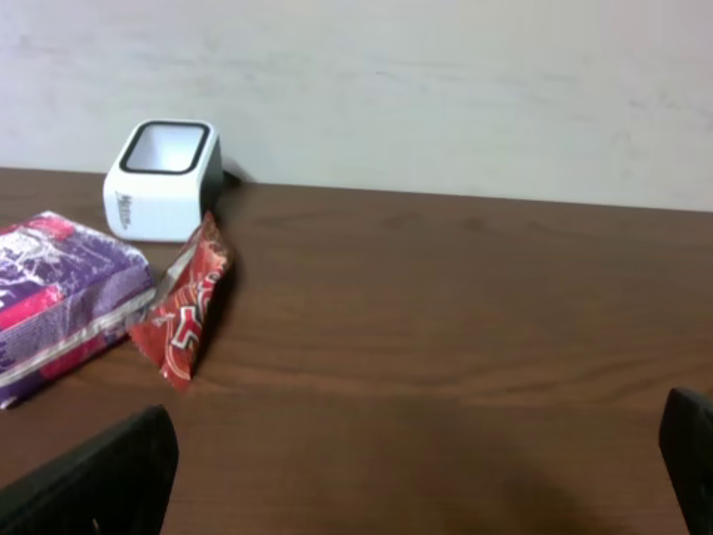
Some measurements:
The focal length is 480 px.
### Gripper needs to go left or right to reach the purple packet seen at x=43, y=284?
left

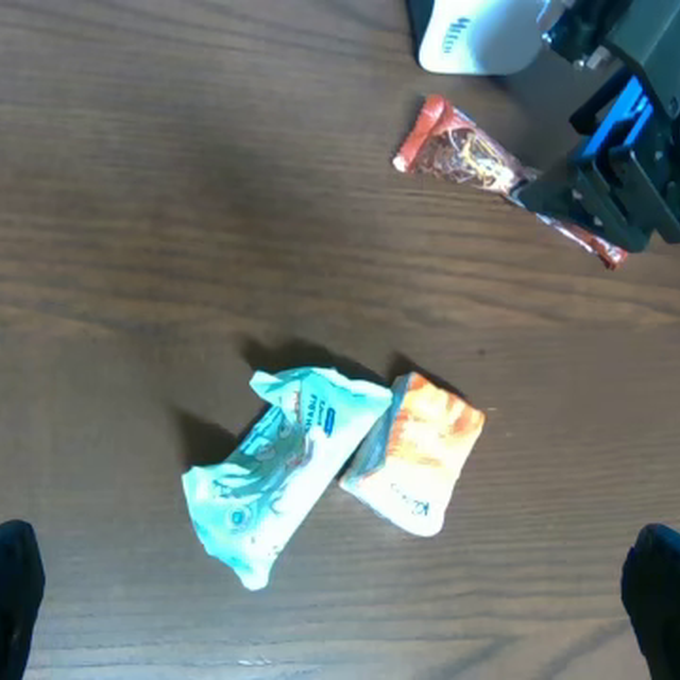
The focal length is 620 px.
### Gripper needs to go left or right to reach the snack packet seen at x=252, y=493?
left

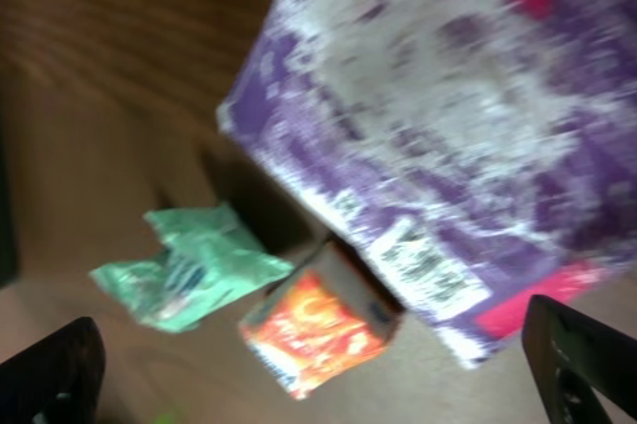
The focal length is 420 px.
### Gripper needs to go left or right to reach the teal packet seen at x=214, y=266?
left

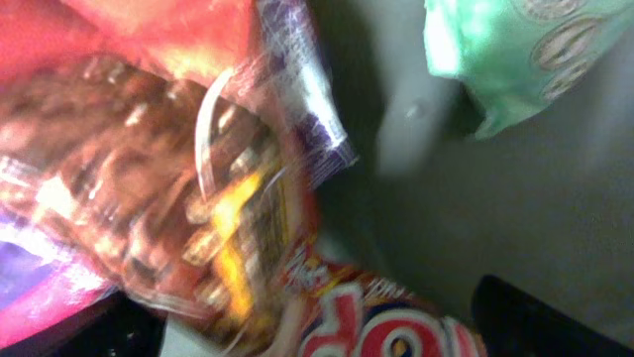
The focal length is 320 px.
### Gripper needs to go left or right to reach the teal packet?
right

